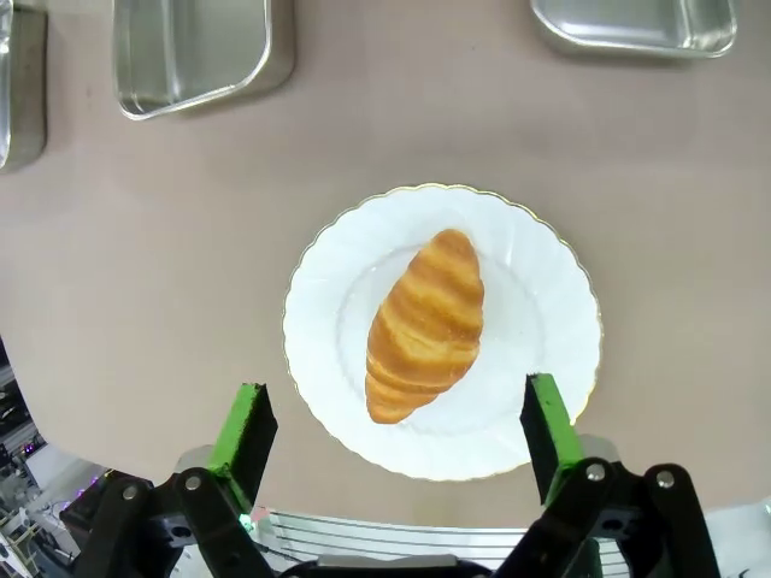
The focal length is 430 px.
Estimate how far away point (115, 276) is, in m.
0.351
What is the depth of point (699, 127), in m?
0.215
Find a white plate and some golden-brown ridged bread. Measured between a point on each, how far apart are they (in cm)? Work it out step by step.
White plate: at (542, 310), depth ≈ 26.6 cm
Golden-brown ridged bread: at (427, 325), depth ≈ 25.0 cm
Difference in the image plane ≈ 7.7 cm
Depth difference = 26.6 - 25.0 = 1.6 cm
Straight-line distance = sqrt(difference in the image plane^2 + depth difference^2) = sqrt(7.7^2 + 1.6^2) = 7.9 cm
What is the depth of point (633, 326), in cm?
26.7
